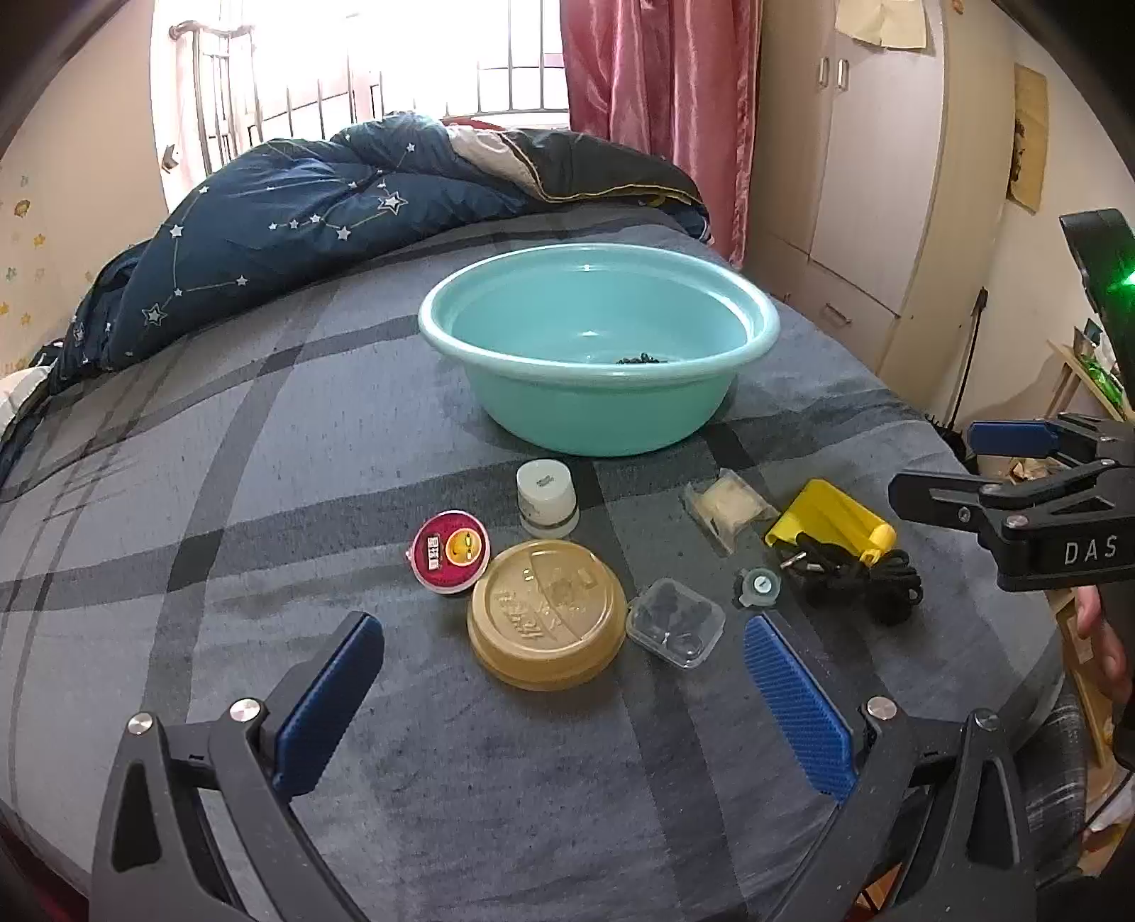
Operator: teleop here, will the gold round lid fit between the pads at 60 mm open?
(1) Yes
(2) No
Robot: (2) No
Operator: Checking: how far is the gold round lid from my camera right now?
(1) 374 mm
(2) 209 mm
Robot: (2) 209 mm
